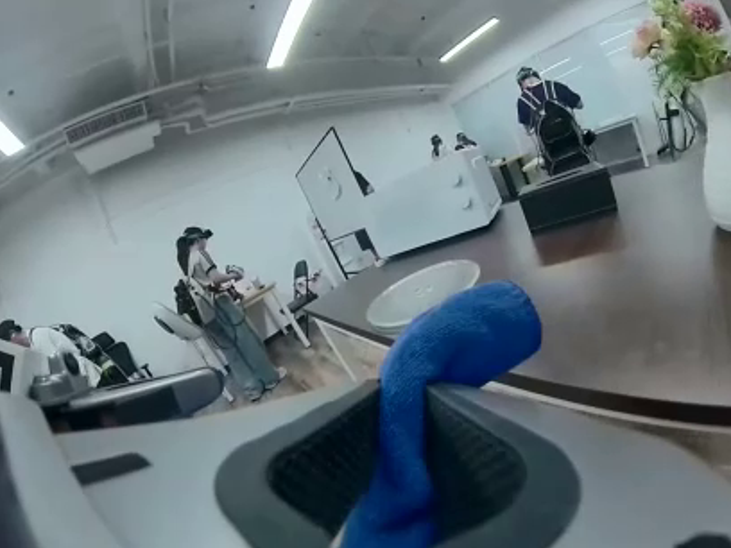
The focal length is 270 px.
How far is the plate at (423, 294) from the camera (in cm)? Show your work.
Physical size ≈ 25.4 cm
Edge pixels: (370, 323), (471, 261)
Apparent size = √((471 − 370)² + (323 − 261)²) = 119 px
Depth = focal length × physical size ÷ apparent size = 270 × 25.4 ÷ 119 = 57.6 cm
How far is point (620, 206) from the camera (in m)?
0.492
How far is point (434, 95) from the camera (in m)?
5.676
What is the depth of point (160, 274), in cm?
250.5
